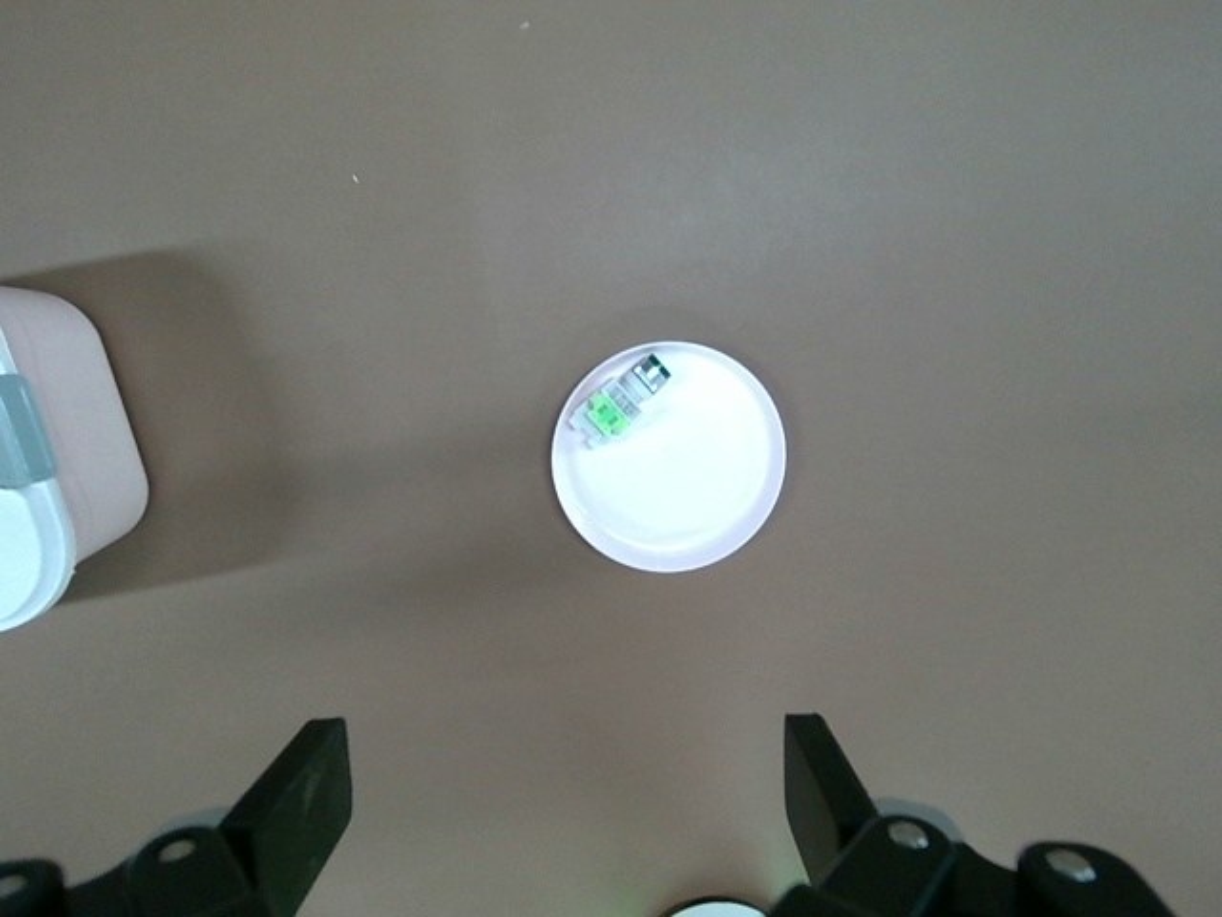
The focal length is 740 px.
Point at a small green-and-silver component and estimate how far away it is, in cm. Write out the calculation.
Location: (608, 411)
Endpoints: (587, 433), (662, 365)
Span in the image = √((662 − 587)² + (433 − 365)²) = 101 px
True span ≈ 7.7 cm
Depth = focal length × true span / span in the image = 740 × 7.7 / 101 = 56.4 cm
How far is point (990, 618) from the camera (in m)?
0.635
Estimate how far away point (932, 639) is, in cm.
63.8
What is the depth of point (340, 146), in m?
0.544
